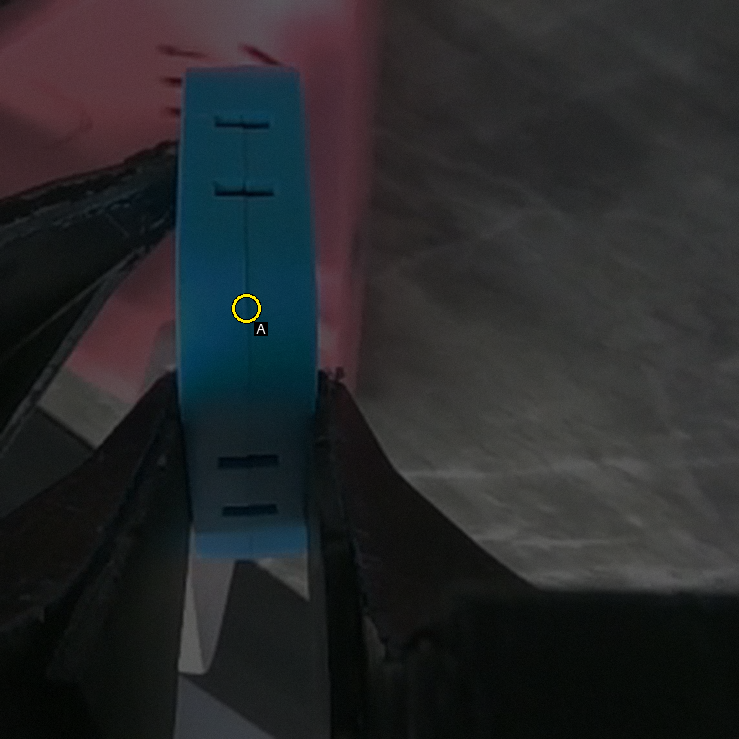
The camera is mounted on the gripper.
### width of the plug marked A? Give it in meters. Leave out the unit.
0.016

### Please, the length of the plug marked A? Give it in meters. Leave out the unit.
0.067

